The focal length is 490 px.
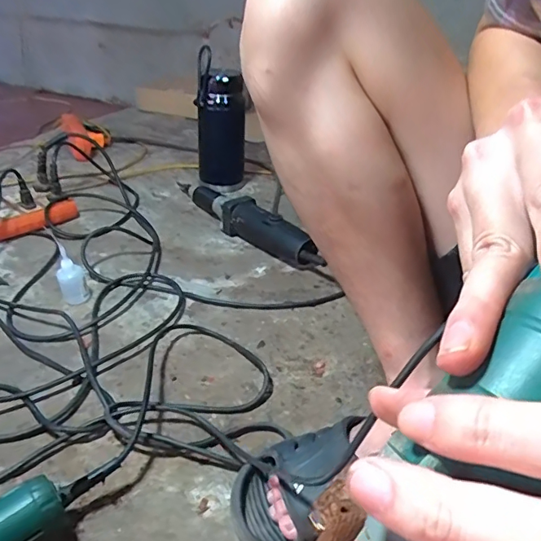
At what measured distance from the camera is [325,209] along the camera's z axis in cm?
38.2

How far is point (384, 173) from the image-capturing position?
358mm

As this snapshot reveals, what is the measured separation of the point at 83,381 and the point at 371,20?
0.480 m

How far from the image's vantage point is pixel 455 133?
1.184 ft

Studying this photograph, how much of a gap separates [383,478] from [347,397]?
0.471m

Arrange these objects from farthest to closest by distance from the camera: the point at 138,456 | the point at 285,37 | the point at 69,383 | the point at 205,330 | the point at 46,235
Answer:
the point at 46,235 → the point at 205,330 → the point at 69,383 → the point at 138,456 → the point at 285,37

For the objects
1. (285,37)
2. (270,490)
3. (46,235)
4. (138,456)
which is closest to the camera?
(285,37)

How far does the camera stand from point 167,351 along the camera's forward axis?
2.098 ft

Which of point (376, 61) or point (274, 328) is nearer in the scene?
point (376, 61)

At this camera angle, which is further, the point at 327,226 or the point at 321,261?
the point at 321,261

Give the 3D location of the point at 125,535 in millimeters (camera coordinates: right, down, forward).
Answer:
(-129, 237, 436)

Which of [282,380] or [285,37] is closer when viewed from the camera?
[285,37]

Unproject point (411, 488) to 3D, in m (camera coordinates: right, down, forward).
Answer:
(0.034, 0.053, 0.118)

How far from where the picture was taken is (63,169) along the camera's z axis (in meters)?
1.098

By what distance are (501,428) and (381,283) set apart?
297 millimetres

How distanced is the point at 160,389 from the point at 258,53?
0.399 metres

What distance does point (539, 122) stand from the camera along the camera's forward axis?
0.170 m

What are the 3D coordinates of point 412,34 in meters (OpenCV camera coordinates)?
(0.098, -0.162, 0.336)

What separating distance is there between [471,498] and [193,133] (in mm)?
1284

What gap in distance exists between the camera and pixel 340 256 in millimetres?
406

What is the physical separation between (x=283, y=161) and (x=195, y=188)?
0.660 m

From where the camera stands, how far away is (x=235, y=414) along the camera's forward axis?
1.825 ft

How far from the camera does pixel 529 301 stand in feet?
0.476
